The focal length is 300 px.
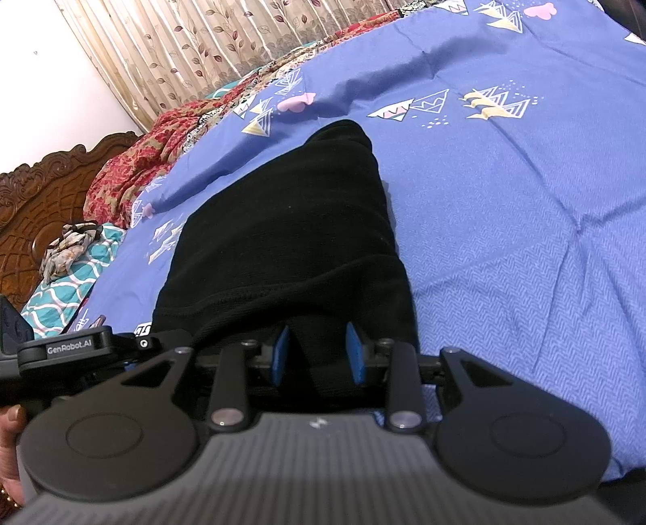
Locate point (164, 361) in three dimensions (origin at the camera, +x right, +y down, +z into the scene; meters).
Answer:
(-0.044, 0.029, 0.075)

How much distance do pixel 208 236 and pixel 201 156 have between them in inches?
24.31

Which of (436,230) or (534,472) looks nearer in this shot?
(534,472)

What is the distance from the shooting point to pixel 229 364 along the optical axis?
3.08 inches

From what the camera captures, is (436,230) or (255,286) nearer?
(255,286)

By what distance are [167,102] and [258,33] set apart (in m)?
0.62

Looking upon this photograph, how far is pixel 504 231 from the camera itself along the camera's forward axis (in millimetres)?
170

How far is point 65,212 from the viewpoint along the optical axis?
36.33 inches

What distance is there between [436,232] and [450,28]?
1.735ft

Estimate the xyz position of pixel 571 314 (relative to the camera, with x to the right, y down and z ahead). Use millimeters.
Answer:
(127, 27, 110)

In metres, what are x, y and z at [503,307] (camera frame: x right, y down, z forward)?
(0.099, 0.025, 0.139)

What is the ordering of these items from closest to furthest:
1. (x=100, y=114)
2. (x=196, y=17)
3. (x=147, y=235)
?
1. (x=147, y=235)
2. (x=196, y=17)
3. (x=100, y=114)

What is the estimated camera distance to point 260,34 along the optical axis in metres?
1.04

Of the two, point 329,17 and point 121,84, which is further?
point 121,84

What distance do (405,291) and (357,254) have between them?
1.33 inches

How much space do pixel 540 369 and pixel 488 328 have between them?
0.04 meters

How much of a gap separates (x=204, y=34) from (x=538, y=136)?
1.46m

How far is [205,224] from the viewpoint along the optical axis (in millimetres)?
224

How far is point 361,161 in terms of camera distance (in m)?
0.20

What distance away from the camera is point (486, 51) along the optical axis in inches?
15.57

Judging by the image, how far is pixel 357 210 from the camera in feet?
0.60

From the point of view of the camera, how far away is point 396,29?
497 mm

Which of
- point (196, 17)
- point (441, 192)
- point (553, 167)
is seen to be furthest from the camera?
point (196, 17)
